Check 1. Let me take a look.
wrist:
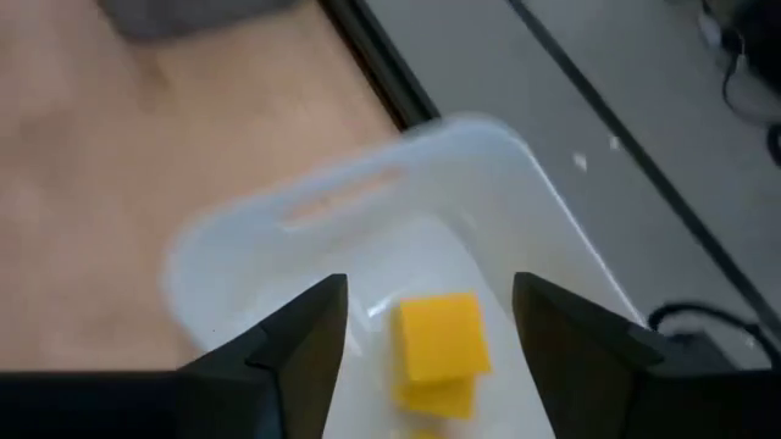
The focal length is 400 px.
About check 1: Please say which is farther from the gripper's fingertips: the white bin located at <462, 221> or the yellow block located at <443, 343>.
the white bin
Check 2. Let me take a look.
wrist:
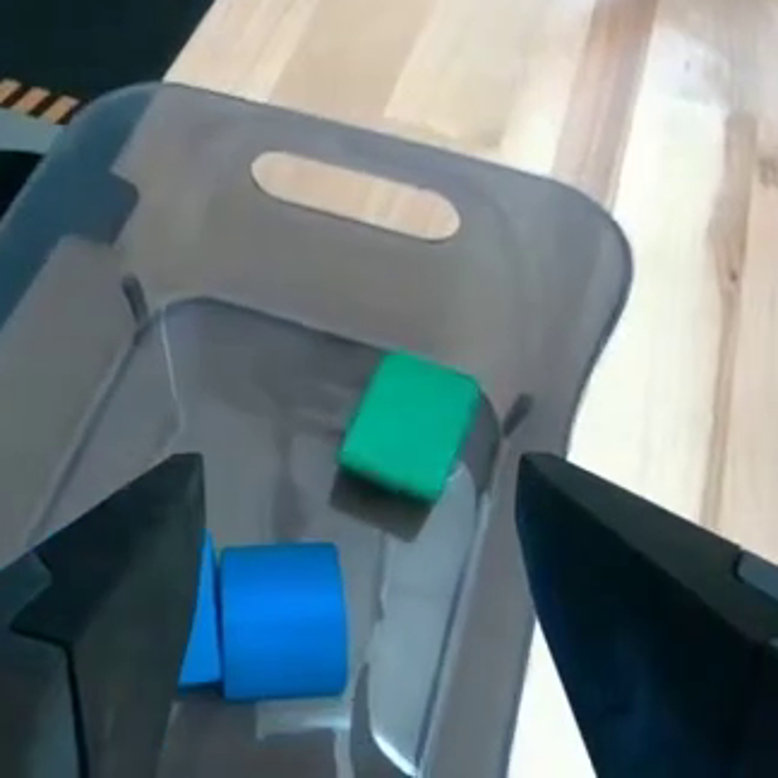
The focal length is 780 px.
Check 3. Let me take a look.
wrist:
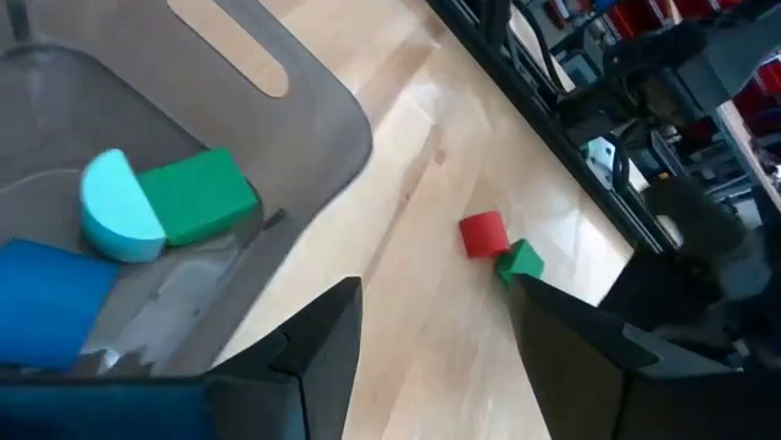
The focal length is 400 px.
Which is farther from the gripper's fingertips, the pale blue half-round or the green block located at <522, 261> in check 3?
the green block
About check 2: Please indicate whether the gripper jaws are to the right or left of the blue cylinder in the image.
right
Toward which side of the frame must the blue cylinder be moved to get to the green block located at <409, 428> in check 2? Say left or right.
right
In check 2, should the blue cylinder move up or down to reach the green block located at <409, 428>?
up
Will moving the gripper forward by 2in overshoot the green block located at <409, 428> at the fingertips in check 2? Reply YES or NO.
NO
